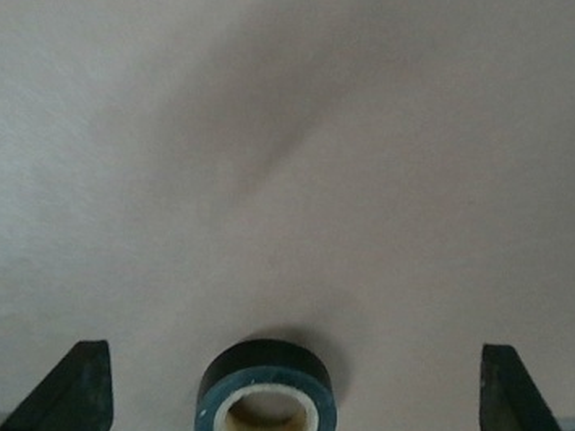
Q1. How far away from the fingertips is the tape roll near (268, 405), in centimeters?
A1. 9.3

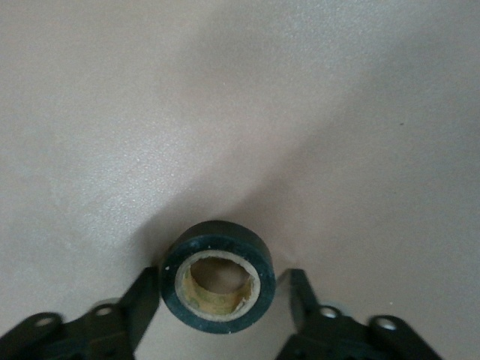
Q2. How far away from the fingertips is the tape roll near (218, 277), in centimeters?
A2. 2.2

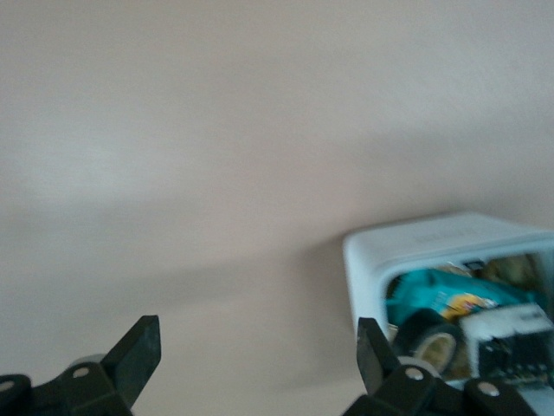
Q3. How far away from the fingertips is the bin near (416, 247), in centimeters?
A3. 14.7

